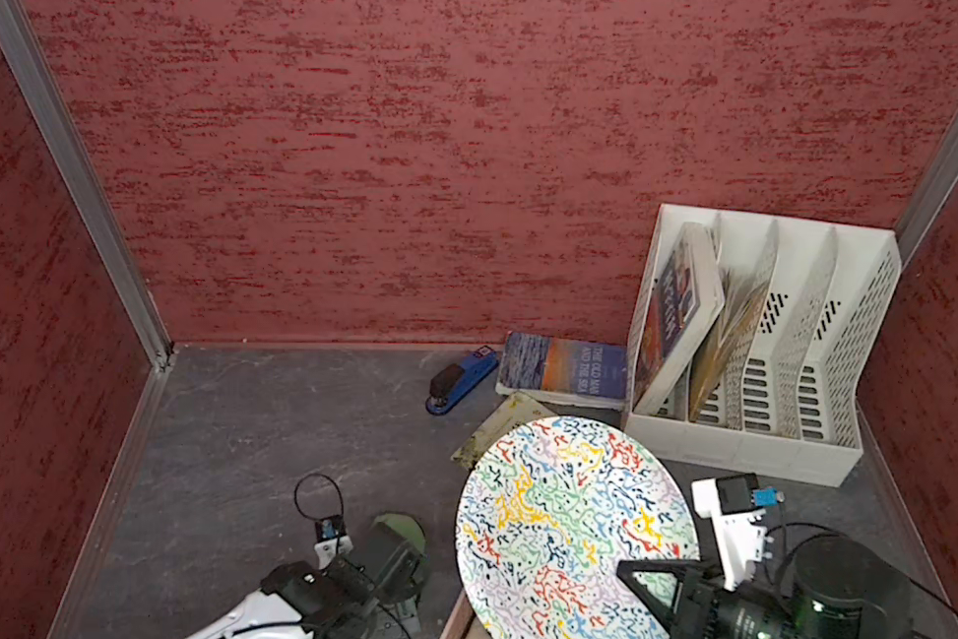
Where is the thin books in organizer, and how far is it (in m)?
(689, 290), 0.976 m
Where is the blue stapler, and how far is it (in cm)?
(458, 381), 113.6 cm
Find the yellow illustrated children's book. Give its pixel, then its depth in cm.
(738, 316), 96.3 cm
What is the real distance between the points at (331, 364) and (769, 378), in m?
0.739
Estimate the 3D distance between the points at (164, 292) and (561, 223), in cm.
65.7
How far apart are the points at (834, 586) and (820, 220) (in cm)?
74.3
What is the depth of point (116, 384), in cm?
114.0
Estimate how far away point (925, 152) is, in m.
0.986
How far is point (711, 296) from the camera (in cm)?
96.4
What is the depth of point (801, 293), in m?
1.117
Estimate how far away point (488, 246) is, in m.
1.107
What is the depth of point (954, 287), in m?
0.992
